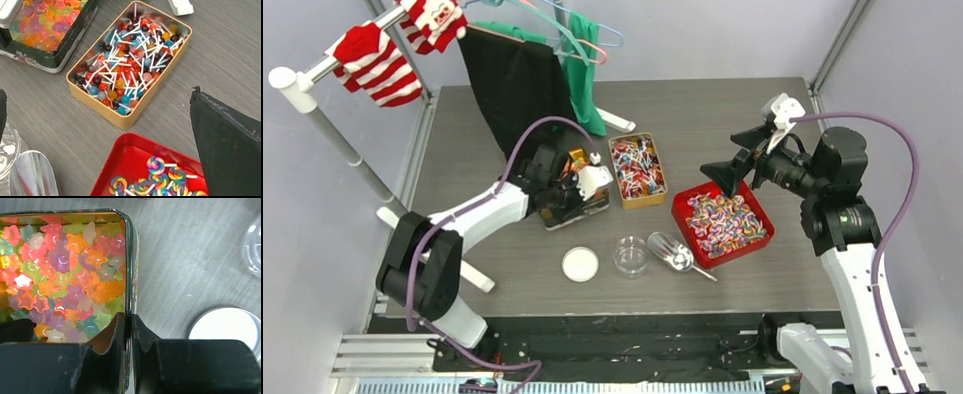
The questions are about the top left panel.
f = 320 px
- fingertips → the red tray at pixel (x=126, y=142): 304 millimeters
